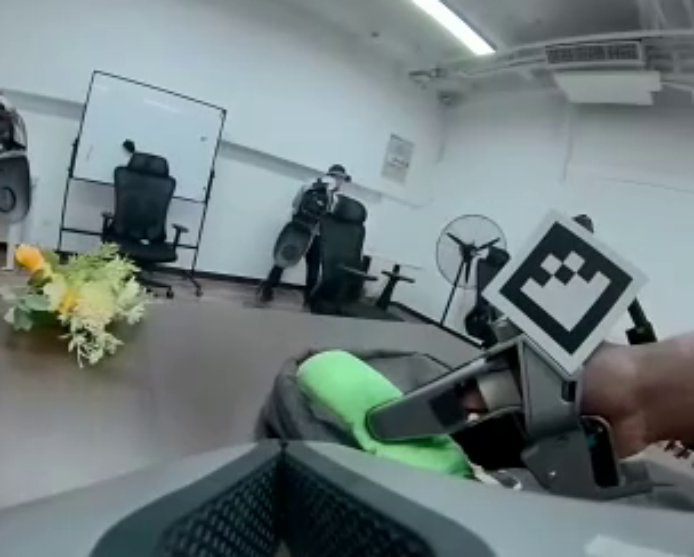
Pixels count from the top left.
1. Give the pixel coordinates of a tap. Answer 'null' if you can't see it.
null
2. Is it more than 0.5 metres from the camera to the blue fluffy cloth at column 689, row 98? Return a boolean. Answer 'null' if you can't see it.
null
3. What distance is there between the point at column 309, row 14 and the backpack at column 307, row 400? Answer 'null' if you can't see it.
3.98 metres
